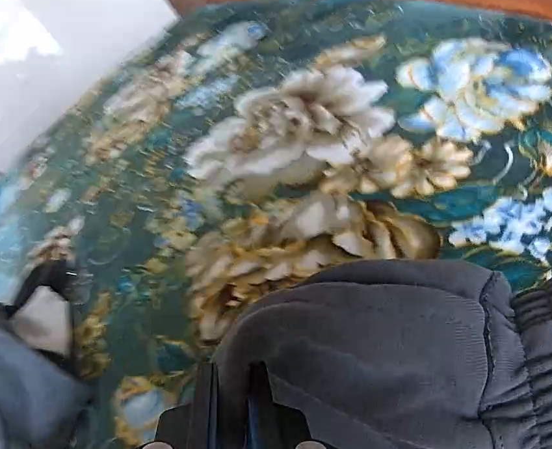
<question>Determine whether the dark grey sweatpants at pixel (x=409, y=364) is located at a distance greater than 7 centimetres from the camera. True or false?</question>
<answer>True</answer>
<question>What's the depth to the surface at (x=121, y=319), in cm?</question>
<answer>40.0</answer>
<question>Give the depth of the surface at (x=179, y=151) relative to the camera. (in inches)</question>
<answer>22.8</answer>
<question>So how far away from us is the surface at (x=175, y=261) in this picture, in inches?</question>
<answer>16.6</answer>
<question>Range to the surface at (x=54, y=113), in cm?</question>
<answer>141.5</answer>
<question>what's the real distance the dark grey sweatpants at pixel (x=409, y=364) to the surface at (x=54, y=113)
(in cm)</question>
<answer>167.7</answer>
